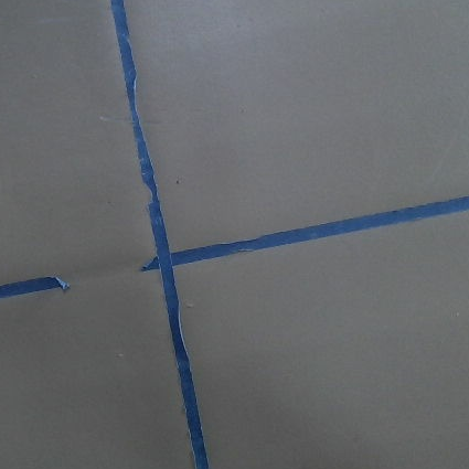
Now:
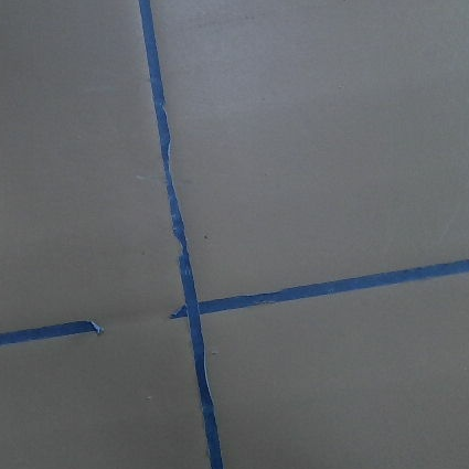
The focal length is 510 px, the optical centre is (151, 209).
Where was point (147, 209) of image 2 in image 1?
[112, 153]
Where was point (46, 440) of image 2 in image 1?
[13, 403]
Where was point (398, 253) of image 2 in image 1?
[387, 192]
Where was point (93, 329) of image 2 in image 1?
[58, 285]
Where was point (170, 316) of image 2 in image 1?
[141, 268]
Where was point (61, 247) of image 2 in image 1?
[20, 198]
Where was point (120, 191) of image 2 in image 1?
[83, 134]
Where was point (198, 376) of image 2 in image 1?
[172, 331]
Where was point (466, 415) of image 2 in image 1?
[457, 362]
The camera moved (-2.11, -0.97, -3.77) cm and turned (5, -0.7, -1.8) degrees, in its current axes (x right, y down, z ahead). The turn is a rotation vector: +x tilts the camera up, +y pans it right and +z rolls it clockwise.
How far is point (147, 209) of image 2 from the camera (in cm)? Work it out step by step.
Same point in image 1: (112, 153)
Lens distortion: small
With the camera's turn undone = (112, 153) rotated by (-5, 0.7, 1.8) degrees = (120, 197)
Disparity in x = 120 - 147 = -27 px
Pixels from centre = 120 - 151 = -31 px
Depth = (focal length × move right - pixels from centre × move ahead) / disparity = (510 × (-2.11) - (-31) × (-3.77)) / (-27) = (-1076.1 - 116.87) / (-27) = -1192.97 / (-27) = 44.2 cm
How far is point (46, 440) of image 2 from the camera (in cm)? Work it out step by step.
Same point in image 1: (13, 403)
Lens distortion: small
With the camera's turn undone = (13, 403) rotated by (-5, 0.7, 1.8) degrees = (8, 450)
Disparity in x = 8 - 46 = -38 px
Pixels from centre = 8 - 151 = -143 px
Depth = (focal length × move right - pixels from centre × move ahead) / disparity = (510 × (-2.11) - (-143) × (-3.77)) / (-38) = (-1076.1 - 539.11) / (-38) = -1615.21 / (-38) = 42.5 cm
